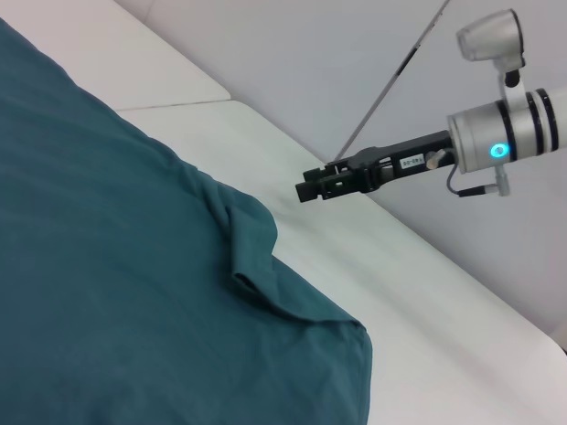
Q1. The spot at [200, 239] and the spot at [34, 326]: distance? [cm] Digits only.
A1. 18.2

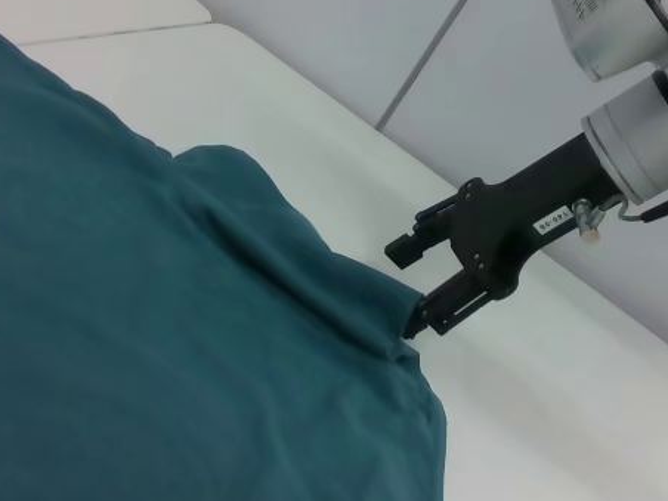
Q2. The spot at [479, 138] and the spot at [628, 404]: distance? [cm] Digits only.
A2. 26.8

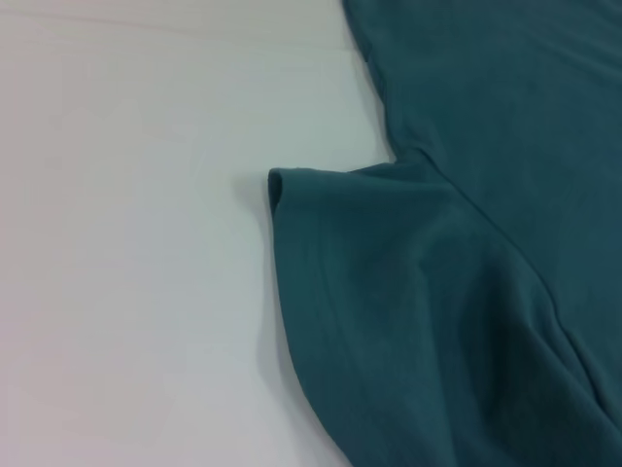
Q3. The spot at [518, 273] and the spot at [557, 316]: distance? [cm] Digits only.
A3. 2.4

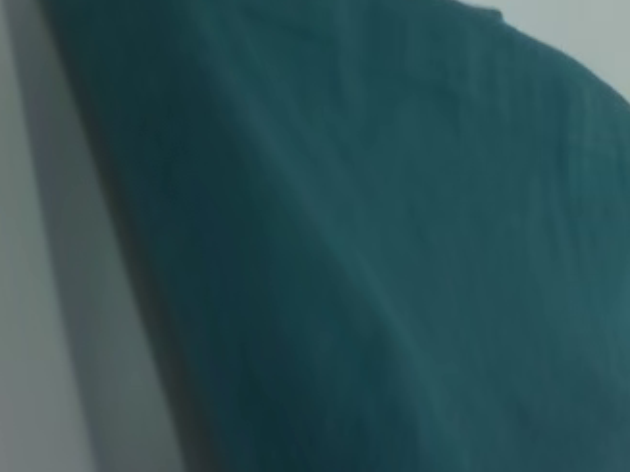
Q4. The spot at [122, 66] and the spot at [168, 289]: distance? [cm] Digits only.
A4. 4.7

